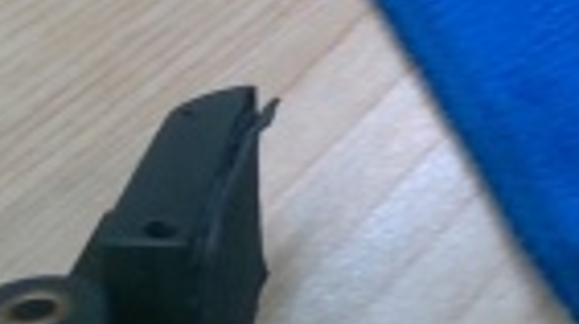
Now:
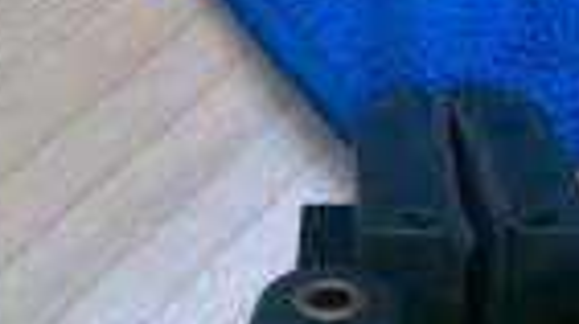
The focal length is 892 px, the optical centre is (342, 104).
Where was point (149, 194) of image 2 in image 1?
out of view
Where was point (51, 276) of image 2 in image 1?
out of view
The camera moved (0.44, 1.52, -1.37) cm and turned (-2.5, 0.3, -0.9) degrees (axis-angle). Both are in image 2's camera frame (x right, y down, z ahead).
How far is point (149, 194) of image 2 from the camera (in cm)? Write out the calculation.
Same point in image 1: out of view, so can't triangulate
Estimated depth ≈ 12.8 cm
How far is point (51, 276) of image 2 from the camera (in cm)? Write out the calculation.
Same point in image 1: out of view, so can't triangulate
Estimated depth ≈ 12.3 cm
